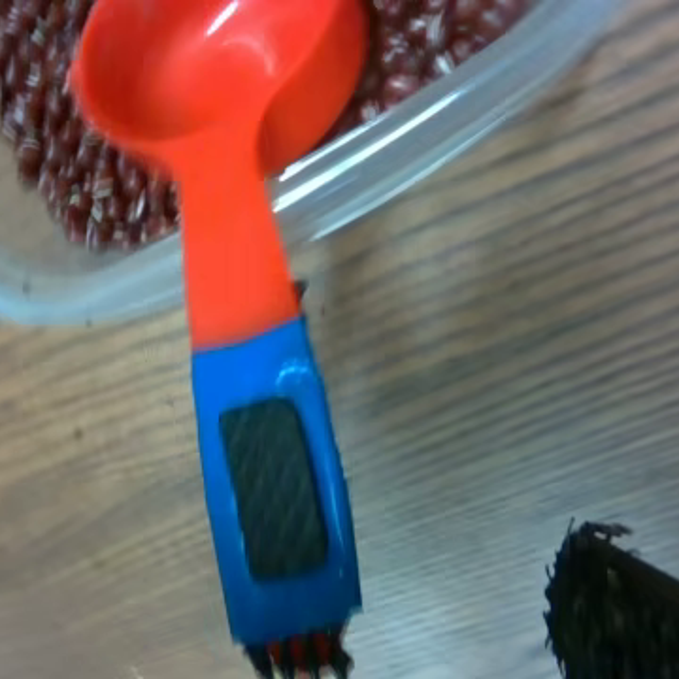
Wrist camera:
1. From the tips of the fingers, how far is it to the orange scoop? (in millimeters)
110
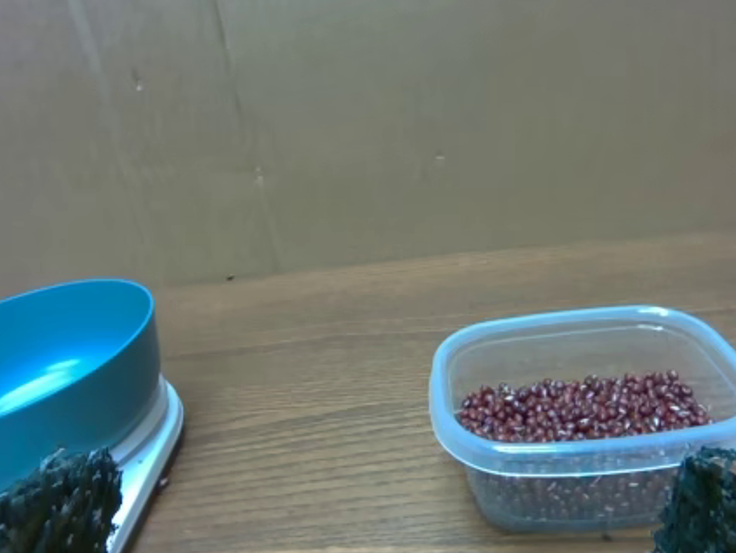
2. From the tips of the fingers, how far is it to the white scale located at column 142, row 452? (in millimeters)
321
